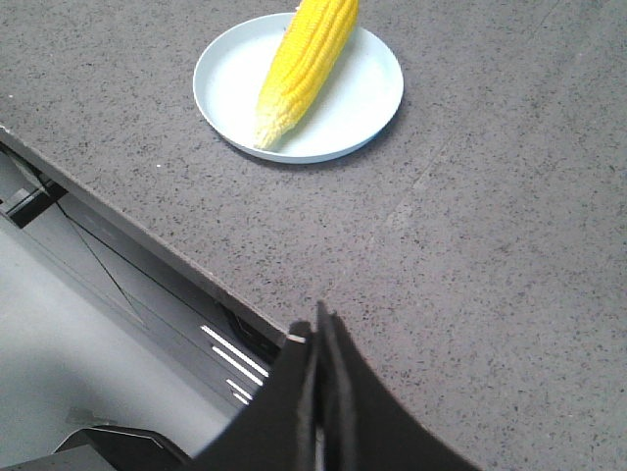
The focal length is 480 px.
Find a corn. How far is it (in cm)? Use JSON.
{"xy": [323, 24], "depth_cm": 41.2}
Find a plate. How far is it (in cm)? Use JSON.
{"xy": [358, 100], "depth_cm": 44.0}
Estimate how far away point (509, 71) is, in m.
0.47
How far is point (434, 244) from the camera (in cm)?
36.1
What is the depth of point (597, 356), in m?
0.32
